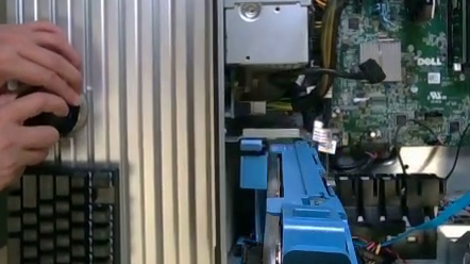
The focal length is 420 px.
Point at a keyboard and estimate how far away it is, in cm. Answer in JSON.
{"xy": [59, 251], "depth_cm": 46.6}
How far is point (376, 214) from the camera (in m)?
0.389
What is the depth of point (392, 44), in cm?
45.5
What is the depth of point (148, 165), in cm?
49.6
